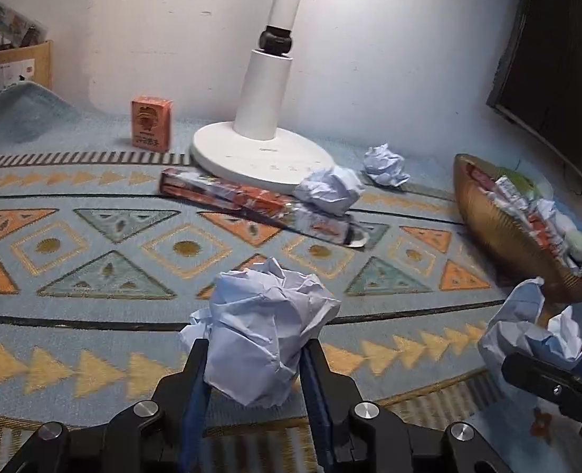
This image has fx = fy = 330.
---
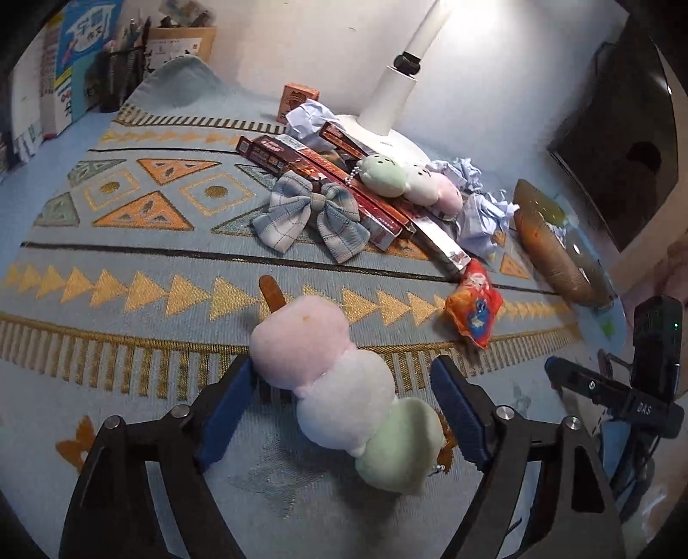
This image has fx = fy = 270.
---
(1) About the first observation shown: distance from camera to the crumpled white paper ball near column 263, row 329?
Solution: 4.1 inches
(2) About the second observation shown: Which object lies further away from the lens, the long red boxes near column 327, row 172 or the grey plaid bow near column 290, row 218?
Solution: the long red boxes
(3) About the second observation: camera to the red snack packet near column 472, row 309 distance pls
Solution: 7.1 inches
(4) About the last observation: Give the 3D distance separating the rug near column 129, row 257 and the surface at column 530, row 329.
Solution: 14.7 inches
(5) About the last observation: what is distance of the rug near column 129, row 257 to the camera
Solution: 5.0 inches
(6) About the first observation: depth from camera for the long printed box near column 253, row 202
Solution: 10.1 inches
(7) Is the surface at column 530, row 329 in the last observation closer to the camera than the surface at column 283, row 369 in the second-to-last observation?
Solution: no
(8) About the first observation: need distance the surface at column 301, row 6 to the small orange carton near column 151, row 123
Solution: 9.8 inches
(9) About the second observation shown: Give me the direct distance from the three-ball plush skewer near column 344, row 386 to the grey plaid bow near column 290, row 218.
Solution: 4.7 inches
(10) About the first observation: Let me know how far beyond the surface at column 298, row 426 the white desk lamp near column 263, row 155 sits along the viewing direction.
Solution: 7.5 inches
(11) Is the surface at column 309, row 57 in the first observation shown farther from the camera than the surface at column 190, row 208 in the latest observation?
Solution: yes
